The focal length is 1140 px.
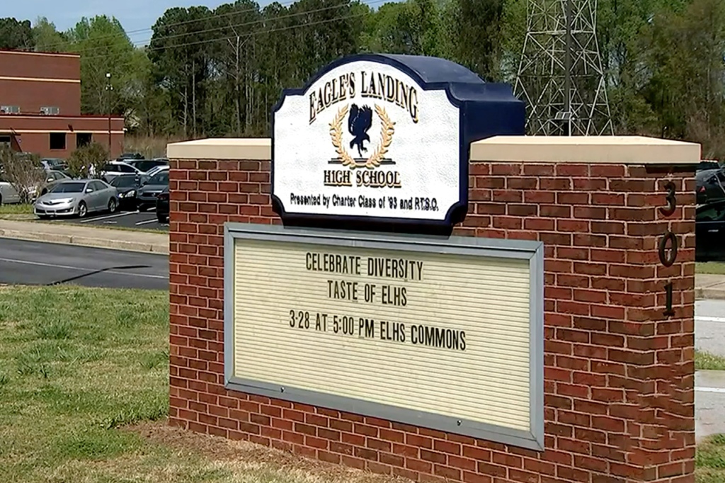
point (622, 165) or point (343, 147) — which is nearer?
point (622, 165)

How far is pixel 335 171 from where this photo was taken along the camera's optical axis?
7191mm

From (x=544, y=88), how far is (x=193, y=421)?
156 ft

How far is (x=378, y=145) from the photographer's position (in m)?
6.94

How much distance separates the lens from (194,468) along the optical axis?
7.18m

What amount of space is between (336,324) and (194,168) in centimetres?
165

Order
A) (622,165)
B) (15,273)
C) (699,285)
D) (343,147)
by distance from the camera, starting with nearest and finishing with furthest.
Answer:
(622,165) < (343,147) < (699,285) < (15,273)

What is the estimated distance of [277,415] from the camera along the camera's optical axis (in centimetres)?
771

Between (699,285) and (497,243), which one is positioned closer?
(497,243)

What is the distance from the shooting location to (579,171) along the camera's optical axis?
240 inches

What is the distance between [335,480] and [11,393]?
359 cm

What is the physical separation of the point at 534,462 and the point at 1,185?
41.2 m

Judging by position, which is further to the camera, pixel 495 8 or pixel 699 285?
pixel 495 8

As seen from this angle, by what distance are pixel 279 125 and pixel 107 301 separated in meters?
8.68

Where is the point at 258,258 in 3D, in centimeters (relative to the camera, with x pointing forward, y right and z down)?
(779, -71, 12)

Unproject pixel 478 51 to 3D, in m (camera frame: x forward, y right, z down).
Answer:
(68.25, 6.95, -11.35)

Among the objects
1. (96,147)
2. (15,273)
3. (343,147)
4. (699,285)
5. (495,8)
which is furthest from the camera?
(495,8)

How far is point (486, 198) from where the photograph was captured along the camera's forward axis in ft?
21.3

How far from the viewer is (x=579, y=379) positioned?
6.14 metres

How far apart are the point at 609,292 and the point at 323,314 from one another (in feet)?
6.96

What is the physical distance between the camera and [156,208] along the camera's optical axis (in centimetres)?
3747

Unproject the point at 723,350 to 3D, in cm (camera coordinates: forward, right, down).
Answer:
(1282, 405, 122)

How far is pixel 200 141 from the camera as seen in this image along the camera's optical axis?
8148mm
